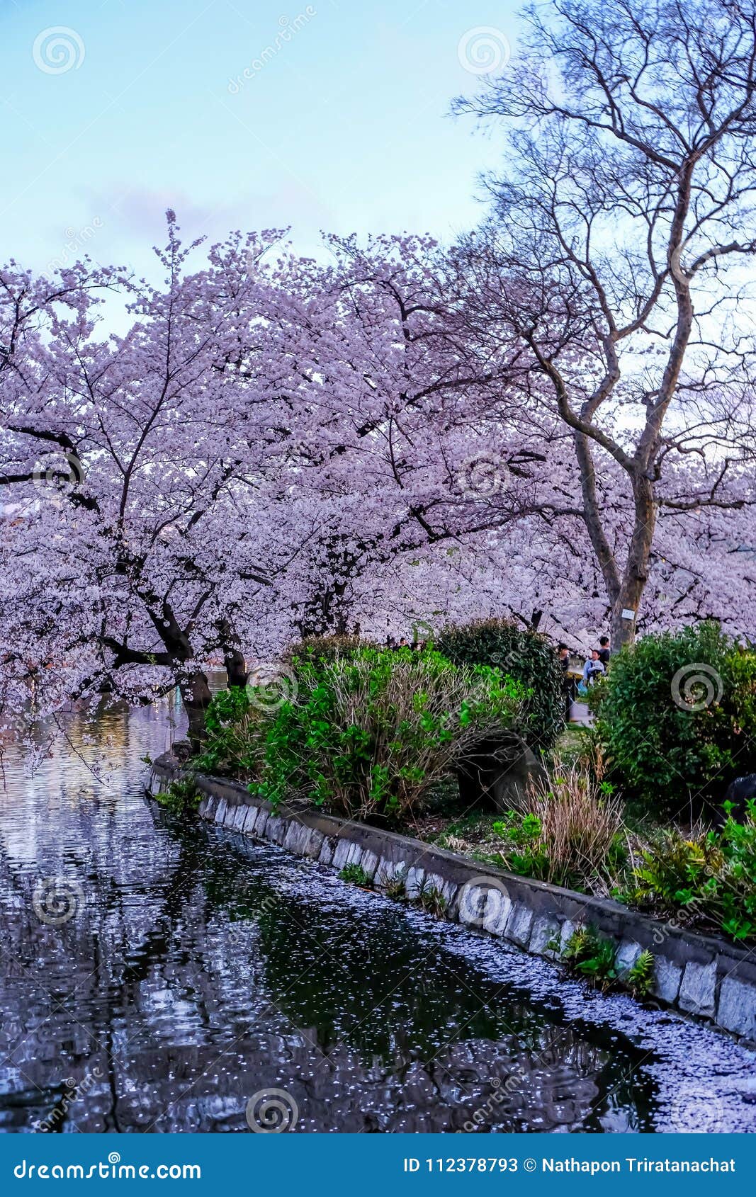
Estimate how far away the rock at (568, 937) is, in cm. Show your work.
Endpoints: (570, 920), (567, 960)
Physical size ≈ 24.6 cm
Apparent size = √((570 − 567)² + (960 − 920)²) = 40 px
Focal length ≈ 1020 px
Distance = focal length × physical size / apparent size = 1020 × 24.6 / 40 = 627.3 cm
